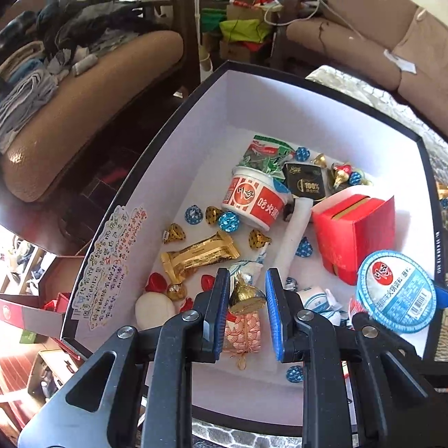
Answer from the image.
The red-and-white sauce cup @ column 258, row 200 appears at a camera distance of 201 mm.
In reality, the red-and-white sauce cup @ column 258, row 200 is 58 mm wide.
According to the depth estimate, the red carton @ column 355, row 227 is 173 mm from the camera.
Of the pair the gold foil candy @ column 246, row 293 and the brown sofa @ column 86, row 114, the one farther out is the brown sofa.
